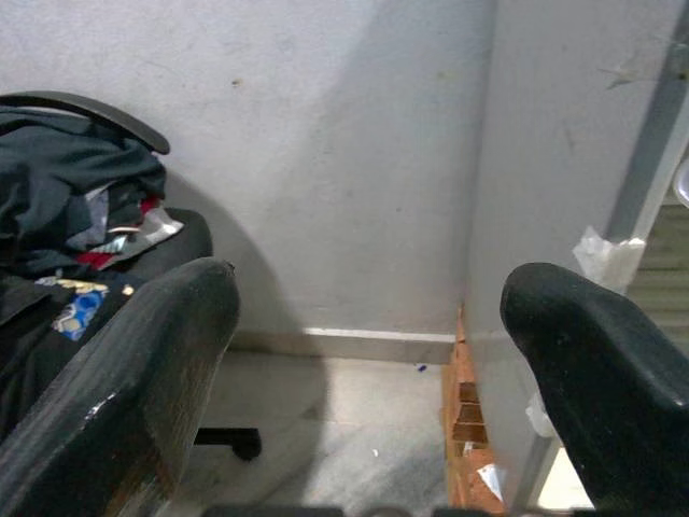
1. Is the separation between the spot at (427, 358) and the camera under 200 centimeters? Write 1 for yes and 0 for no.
1
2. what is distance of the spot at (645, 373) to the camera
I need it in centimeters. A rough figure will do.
6 centimeters
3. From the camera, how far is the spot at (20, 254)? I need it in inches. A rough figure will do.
21 inches
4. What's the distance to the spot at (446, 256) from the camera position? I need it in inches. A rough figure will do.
34 inches
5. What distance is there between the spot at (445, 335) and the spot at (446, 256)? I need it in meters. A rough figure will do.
0.21 meters
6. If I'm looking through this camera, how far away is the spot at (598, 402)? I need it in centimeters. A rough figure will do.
7 centimeters
